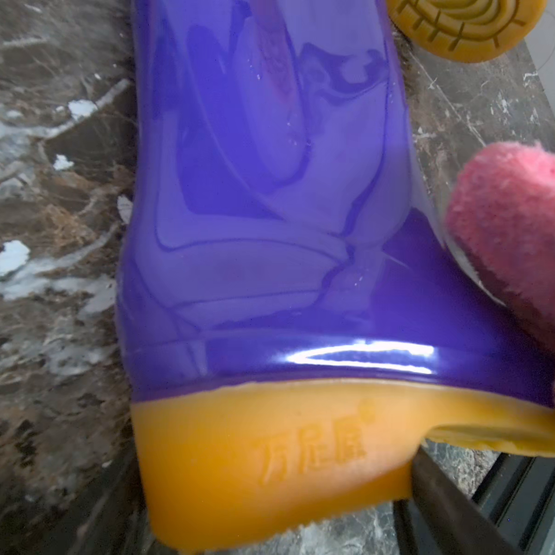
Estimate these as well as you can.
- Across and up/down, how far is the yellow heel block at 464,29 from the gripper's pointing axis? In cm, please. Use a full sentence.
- Aligning the claw with the yellow heel block at 464,29 in the tool frame takes 15.8 cm right and 14.2 cm up.
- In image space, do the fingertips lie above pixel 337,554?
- Yes.
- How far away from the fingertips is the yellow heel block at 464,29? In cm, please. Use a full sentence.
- Measured at the fingertips, my distance to the yellow heel block at 464,29 is 32.3 cm.
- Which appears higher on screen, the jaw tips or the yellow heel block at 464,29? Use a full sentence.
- The yellow heel block at 464,29 is higher in the photo.
